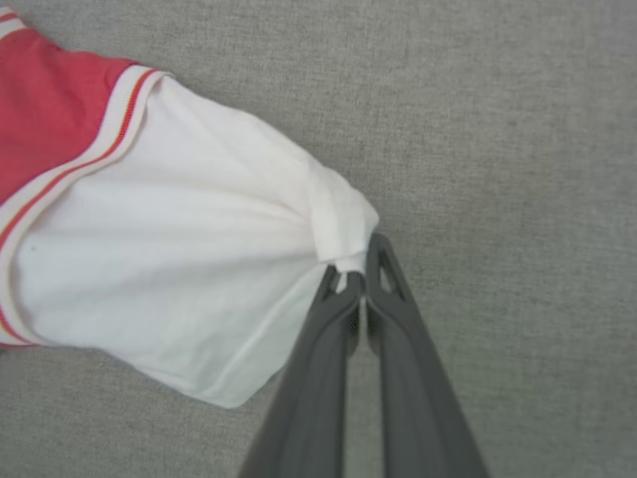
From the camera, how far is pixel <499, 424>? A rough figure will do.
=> Roughly 0.13 m from the viewpoint.
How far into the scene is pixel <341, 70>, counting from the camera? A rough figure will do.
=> About 0.15 m.
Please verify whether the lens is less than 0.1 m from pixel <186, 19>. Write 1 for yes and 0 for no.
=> 0
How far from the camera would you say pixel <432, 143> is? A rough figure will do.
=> Somewhere near 0.14 m.
